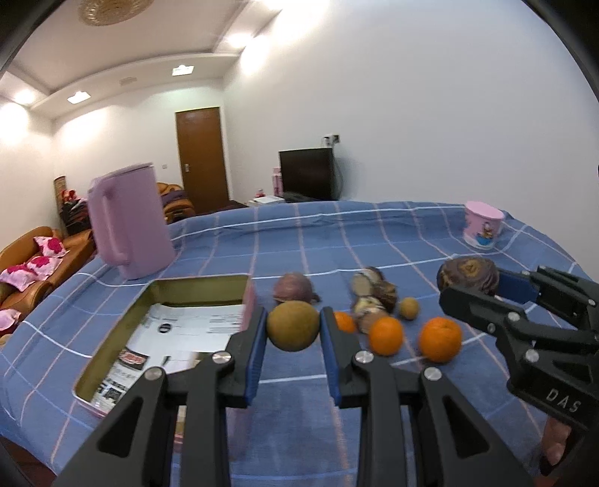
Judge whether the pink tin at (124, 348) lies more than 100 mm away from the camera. yes
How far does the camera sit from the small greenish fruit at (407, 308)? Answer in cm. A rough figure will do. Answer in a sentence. Measured from the camera, the small greenish fruit at (407, 308) is 23 cm away.
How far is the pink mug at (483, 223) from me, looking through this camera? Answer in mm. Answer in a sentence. The depth of the pink mug at (483, 223) is 355 mm.
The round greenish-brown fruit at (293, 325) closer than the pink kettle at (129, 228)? yes
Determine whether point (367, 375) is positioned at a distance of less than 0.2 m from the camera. yes
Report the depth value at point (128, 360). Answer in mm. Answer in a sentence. Point (128, 360) is at a depth of 185 mm.
